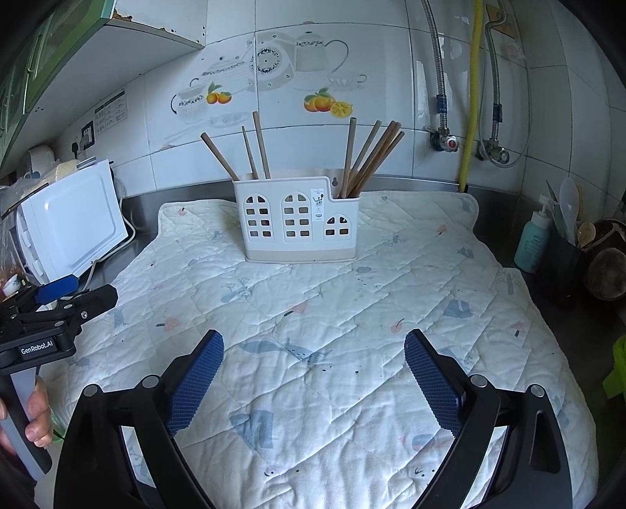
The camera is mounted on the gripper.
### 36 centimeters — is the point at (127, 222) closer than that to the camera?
no

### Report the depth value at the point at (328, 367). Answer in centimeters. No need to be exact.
23 centimeters

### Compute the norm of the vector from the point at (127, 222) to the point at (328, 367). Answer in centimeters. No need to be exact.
71 centimeters

